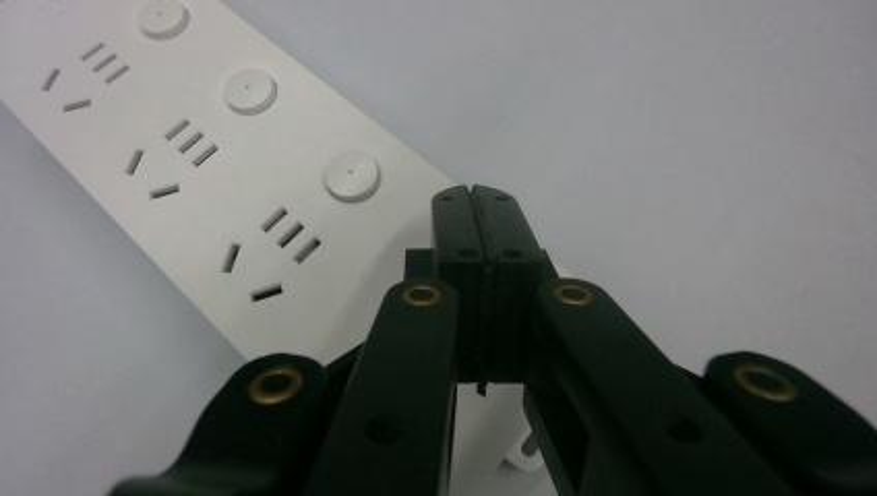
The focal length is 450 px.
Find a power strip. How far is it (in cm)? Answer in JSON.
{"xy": [263, 191], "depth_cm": 11.9}
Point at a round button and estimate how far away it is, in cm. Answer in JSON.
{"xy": [352, 174], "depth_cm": 11.9}
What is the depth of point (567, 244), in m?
0.145
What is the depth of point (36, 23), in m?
0.139
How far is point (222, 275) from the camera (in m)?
0.112
